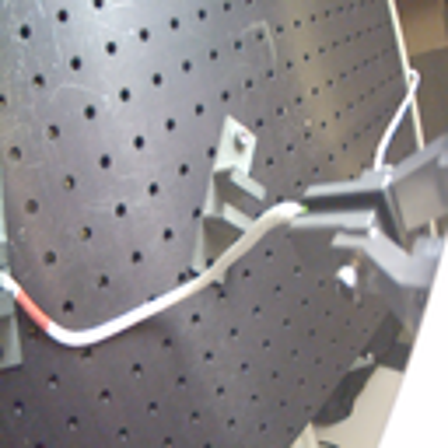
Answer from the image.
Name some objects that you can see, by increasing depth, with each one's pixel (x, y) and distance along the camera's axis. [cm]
gray plastic bracket: [8, 323]; 17.9 cm
black perforated metal board: [113, 113]; 21.9 cm
gray plastic bracket: [222, 218]; 23.8 cm

